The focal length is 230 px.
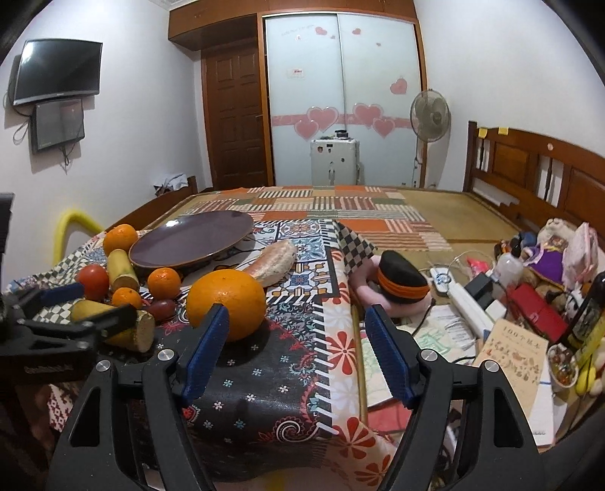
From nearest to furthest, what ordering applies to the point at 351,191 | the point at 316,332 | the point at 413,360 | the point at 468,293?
the point at 413,360 < the point at 316,332 < the point at 468,293 < the point at 351,191

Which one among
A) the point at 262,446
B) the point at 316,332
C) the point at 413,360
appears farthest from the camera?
the point at 316,332

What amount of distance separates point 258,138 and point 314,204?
195.0cm

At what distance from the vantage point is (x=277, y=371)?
0.487 ft

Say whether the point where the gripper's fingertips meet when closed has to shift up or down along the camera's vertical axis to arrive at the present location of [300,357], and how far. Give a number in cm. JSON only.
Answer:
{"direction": "down", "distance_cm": 4.1}

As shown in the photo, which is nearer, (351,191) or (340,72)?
(351,191)

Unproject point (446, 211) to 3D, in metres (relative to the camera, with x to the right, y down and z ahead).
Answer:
(0.738, -0.193, 0.964)

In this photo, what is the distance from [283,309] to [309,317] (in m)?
0.026

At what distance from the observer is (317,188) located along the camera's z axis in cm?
132.7

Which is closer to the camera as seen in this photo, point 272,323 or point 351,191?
point 272,323

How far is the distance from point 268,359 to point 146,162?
2151 millimetres

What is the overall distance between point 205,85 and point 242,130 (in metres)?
0.839

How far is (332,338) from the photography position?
0.565ft

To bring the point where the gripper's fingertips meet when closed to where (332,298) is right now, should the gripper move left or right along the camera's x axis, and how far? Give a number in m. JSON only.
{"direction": "right", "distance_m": 0.034}

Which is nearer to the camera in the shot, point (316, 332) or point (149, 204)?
point (316, 332)

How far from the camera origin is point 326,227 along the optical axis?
0.360m

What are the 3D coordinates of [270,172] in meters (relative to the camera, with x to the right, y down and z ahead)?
(-0.234, -0.747, 2.133)

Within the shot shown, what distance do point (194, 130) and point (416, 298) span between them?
297.7 cm

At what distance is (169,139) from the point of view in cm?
194.7

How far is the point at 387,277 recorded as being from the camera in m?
0.411

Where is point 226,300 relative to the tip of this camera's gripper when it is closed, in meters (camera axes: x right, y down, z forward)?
(-0.048, -0.003, 0.024)

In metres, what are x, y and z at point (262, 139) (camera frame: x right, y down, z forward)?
(-0.389, -1.328, 2.561)

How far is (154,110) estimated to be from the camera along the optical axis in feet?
5.302

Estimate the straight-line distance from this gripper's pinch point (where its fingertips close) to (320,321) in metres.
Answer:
0.067

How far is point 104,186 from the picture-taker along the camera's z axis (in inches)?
46.91

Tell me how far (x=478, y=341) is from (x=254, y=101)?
9.602 feet

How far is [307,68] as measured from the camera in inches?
65.19
